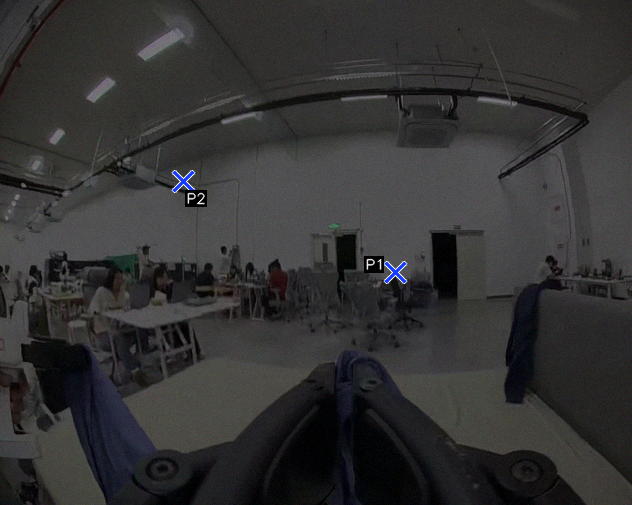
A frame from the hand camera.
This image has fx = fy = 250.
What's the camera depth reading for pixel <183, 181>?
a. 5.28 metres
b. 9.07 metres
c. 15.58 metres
b. 9.07 metres
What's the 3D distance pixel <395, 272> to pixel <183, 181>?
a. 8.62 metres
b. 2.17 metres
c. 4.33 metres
a. 8.62 metres
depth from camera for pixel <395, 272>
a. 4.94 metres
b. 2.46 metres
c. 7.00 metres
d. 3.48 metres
c. 7.00 metres
